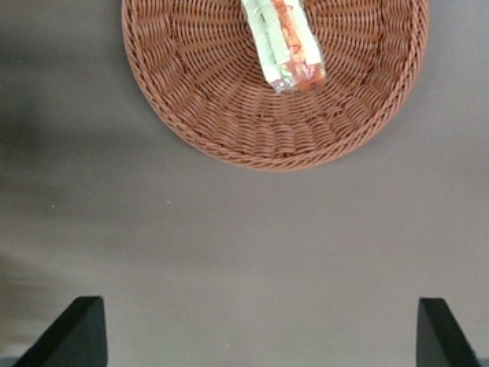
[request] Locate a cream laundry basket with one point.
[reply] I don't see the cream laundry basket anywhere in the frame.
[request] In the end effector's frame, what is the left/right and up/down move toward the round woven wicker basket at [192, 26] (metres)?
[reply] It needs 0.102 metres to the left and 0.099 metres up.
